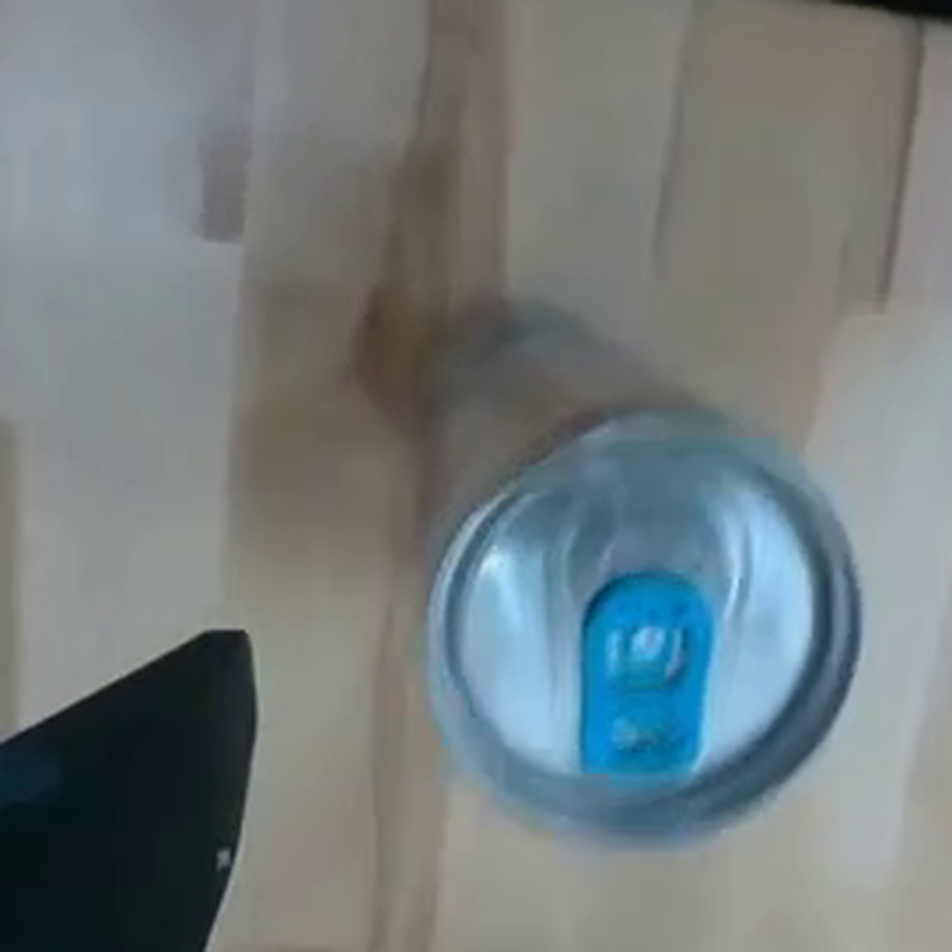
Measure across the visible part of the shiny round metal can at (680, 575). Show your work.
Actual span ≈ 5.1 cm
Endpoints: (435, 575), (852, 575)
Span in the image = 852 − 435 = 417 px
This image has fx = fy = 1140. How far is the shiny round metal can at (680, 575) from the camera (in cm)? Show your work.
Distance from the camera = focal length × actual span ÷ span in the image = 1140 × 5.1 ÷ 417 = 13.9 cm
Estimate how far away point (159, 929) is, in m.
0.085
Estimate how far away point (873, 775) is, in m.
0.299
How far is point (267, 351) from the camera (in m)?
0.250
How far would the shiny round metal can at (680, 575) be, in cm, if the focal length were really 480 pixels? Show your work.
Distance from the camera = focal length × actual span ÷ span in the image = 480 × 5.1 ÷ 417 = 5.9 cm
